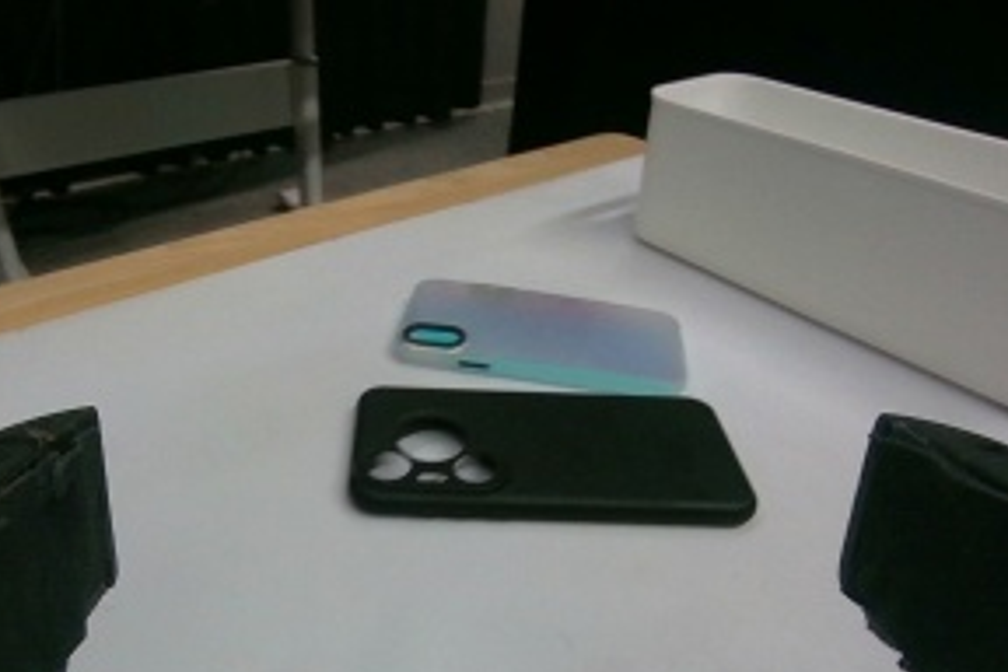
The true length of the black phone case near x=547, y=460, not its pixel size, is 161 millimetres.
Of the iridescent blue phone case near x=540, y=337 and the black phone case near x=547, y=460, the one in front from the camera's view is the black phone case.
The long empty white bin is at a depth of 376 millimetres.
